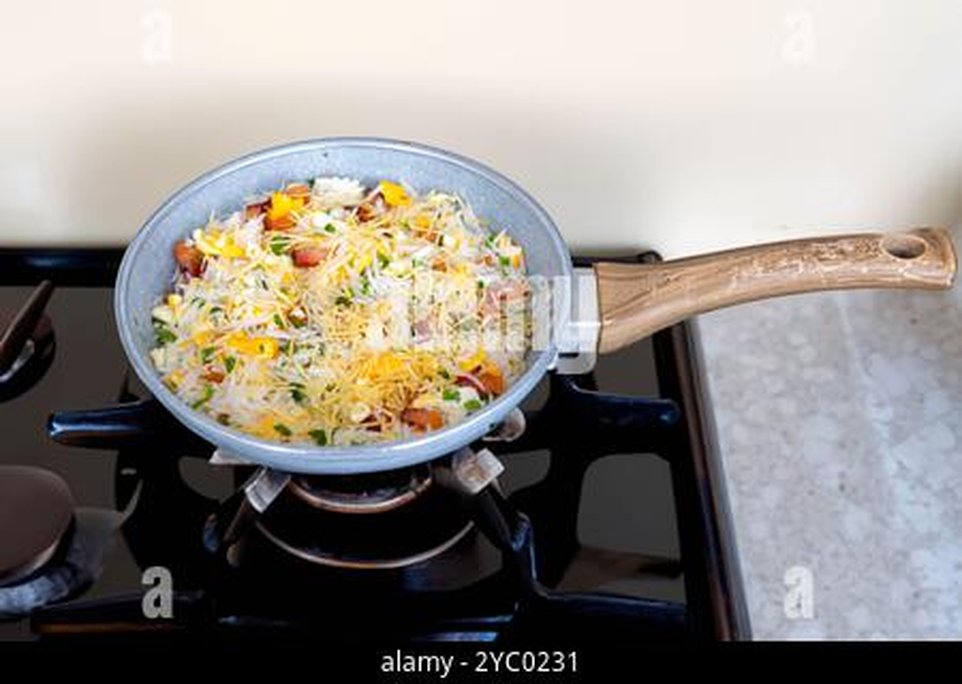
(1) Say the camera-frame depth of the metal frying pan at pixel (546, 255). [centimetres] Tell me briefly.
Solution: Depth: 86.1 cm.
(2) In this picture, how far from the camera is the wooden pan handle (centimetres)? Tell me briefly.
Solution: 80.9 cm.
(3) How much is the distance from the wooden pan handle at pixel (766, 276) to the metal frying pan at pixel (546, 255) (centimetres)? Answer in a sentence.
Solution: It comes to 12.4 cm.
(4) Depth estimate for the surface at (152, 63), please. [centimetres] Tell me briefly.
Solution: About 91.4 cm from the camera.
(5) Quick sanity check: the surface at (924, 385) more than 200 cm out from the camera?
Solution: No.
